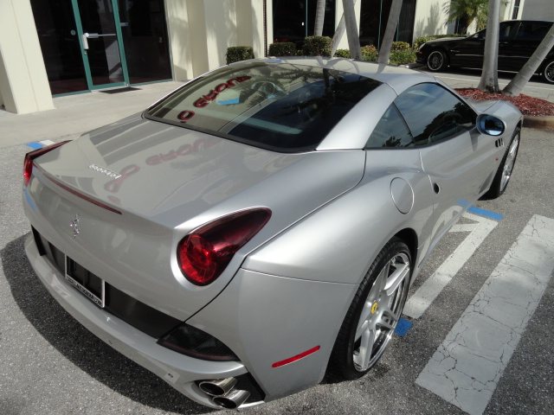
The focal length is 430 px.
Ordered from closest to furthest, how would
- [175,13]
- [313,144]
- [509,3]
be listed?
[313,144] → [175,13] → [509,3]

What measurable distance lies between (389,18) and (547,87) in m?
5.28

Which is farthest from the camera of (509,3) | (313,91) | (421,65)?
(509,3)

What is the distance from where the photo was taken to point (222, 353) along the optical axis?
1650mm

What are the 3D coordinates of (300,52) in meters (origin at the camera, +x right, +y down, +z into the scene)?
(0.71, -4.64, 12.95)

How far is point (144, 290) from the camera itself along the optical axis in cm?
166

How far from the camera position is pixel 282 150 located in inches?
84.4

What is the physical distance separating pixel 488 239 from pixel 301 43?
11417 millimetres

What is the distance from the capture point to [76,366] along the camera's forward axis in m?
2.29

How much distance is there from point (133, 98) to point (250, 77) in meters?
6.94

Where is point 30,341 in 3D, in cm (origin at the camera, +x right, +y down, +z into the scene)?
(-139, 76, 246)

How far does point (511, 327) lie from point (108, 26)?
10.2 m

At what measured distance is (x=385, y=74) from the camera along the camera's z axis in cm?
276

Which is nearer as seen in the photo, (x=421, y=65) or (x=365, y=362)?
(x=365, y=362)

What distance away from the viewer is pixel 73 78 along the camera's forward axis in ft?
32.6

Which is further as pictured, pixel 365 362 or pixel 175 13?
pixel 175 13

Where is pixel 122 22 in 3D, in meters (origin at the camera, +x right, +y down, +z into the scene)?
(-3.62, -4.35, 10.16)

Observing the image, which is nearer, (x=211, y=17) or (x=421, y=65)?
(x=211, y=17)

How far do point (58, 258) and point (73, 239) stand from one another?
12.9 inches

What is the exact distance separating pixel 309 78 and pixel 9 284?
244cm

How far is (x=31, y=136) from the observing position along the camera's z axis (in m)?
6.48

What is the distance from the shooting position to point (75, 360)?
2.32 metres

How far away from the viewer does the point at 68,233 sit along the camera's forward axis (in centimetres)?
191
